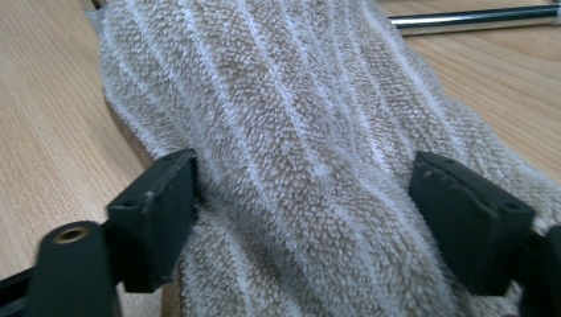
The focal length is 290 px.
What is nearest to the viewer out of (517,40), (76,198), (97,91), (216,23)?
(216,23)

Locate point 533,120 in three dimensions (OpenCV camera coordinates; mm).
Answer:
(116, -17, 131)

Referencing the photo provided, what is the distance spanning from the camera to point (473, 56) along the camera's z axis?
0.15 metres

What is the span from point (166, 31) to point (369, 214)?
81mm

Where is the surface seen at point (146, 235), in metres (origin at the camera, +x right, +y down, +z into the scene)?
(-0.028, 0.016, 0.061)

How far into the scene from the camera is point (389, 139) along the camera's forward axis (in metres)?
0.10

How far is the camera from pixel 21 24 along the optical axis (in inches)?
6.26

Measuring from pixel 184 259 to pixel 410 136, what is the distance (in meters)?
0.08

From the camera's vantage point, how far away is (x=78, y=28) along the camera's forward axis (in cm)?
15.8

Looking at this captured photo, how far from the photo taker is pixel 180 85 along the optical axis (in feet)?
0.29

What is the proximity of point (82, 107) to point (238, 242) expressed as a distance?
10.4 centimetres

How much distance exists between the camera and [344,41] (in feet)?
0.38

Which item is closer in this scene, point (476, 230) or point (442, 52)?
point (476, 230)

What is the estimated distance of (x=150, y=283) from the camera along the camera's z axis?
0.06 meters

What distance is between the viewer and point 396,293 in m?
0.07

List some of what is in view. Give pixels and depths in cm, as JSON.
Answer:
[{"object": "towel", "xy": [298, 132], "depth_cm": 8.0}]

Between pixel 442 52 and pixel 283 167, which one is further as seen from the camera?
pixel 442 52

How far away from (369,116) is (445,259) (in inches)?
2.01
